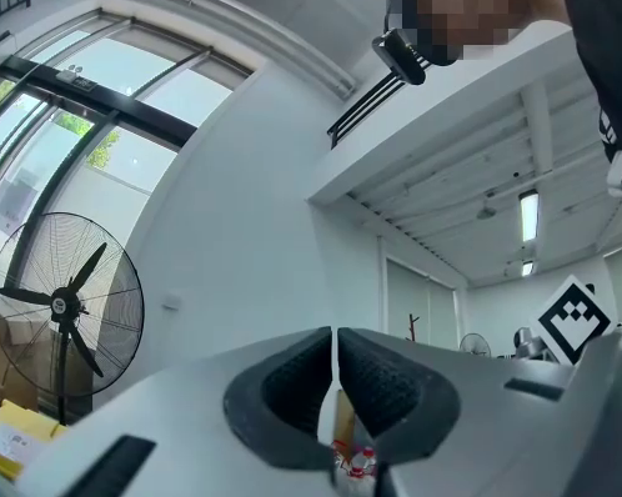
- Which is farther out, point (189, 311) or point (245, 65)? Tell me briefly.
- Of point (189, 311) and point (245, 65), the one farther from the camera is point (245, 65).
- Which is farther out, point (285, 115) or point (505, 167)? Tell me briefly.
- Of point (285, 115) and point (505, 167), the one farther from the camera is point (285, 115).
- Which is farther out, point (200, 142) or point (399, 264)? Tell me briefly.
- Of point (200, 142) and point (399, 264), the one farther from the camera is point (399, 264).
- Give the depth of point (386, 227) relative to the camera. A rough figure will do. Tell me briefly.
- The range from the camera to point (386, 227) is 9 ft.
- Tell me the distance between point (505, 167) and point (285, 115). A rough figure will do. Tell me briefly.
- A straight line from point (505, 167) to point (285, 115) would be 10 ft long.
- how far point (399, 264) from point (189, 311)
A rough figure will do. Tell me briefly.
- Taking depth into account, point (399, 264) and point (189, 311) are 10 ft apart.
